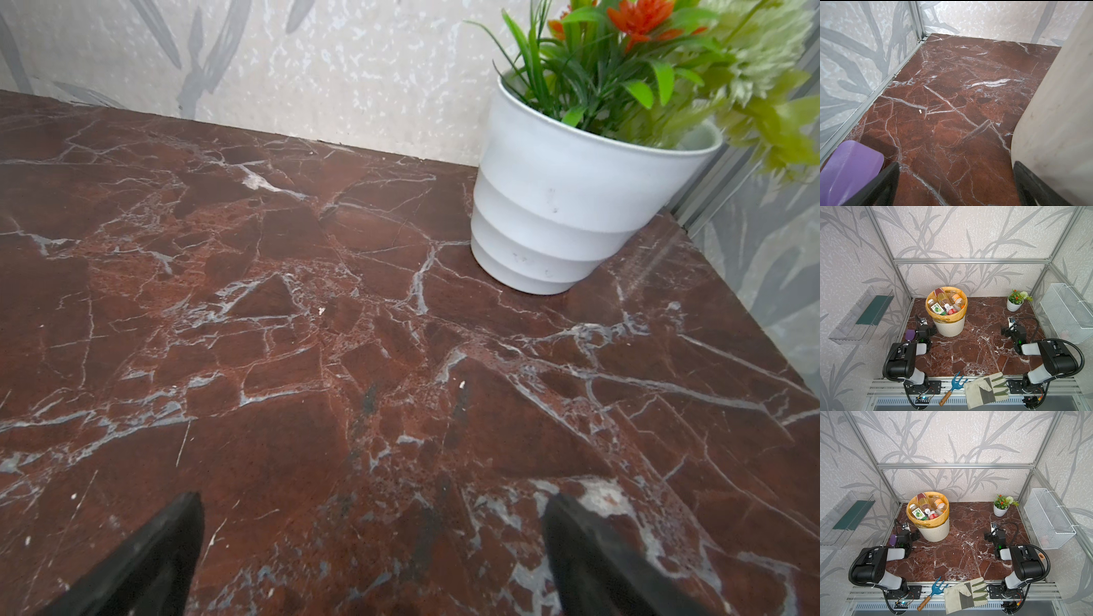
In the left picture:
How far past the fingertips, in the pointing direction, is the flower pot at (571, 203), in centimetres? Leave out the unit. 14.2
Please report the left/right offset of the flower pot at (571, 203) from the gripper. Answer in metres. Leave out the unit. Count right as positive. 0.120
